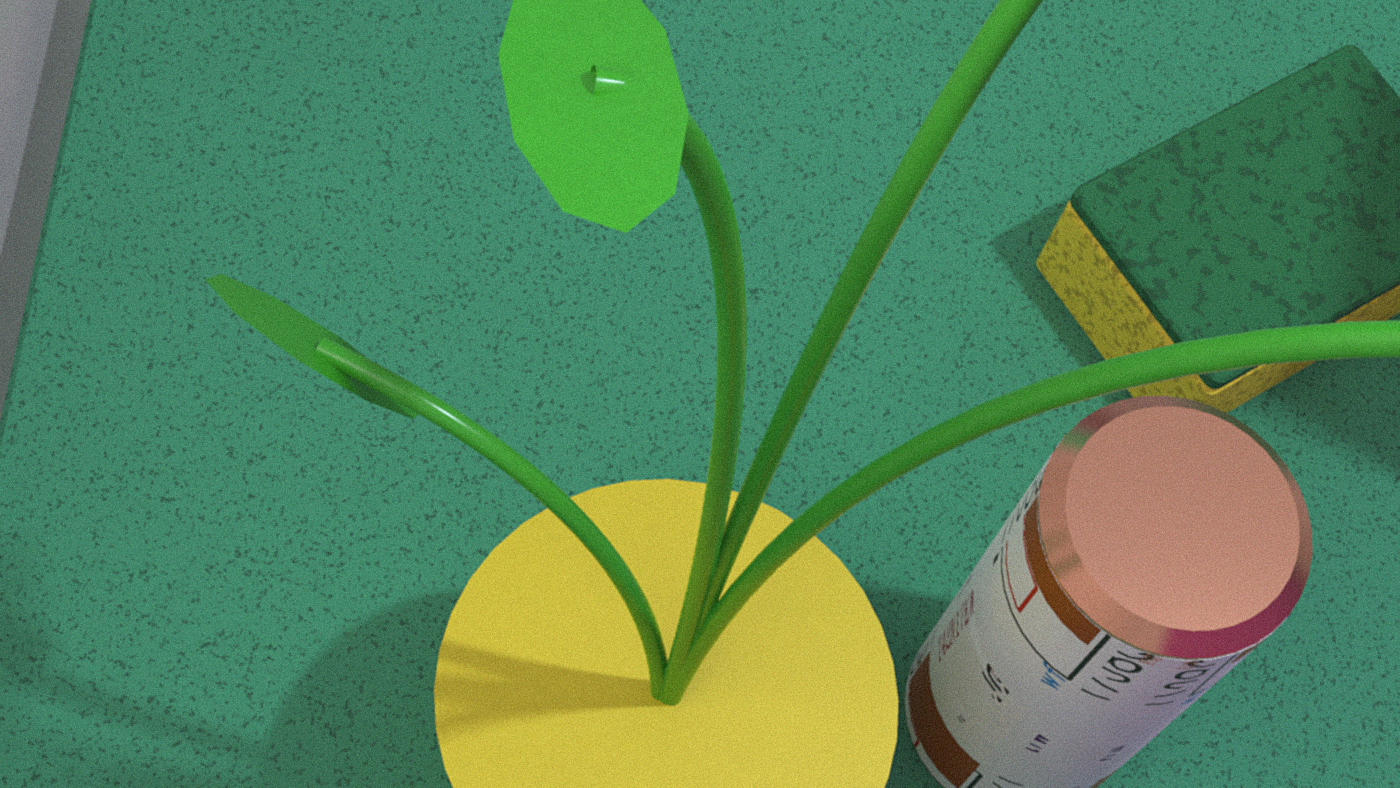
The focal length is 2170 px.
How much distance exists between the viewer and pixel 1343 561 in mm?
554

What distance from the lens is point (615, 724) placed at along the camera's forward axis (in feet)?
1.41

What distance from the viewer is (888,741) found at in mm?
434

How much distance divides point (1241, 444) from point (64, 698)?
0.27m

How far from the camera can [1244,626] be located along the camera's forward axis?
1.309ft

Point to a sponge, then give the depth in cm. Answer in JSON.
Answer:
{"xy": [1242, 227], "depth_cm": 54.5}

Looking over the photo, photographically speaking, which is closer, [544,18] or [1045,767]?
[544,18]

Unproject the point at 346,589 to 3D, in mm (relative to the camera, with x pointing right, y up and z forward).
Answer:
(-85, -47, 521)

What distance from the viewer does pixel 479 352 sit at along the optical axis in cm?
55.1

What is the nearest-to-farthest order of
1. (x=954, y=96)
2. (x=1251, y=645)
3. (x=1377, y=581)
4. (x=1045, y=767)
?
(x=954, y=96) → (x=1251, y=645) → (x=1045, y=767) → (x=1377, y=581)

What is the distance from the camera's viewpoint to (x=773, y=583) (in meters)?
0.45

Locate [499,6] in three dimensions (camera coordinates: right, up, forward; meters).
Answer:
(-0.055, 0.106, 0.594)

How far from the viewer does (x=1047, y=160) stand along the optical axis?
594mm

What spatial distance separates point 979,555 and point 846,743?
0.12 metres

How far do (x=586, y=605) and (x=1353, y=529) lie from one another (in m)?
0.23

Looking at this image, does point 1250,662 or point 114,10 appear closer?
point 1250,662

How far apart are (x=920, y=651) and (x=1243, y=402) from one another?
0.12 meters

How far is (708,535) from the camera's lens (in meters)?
0.34
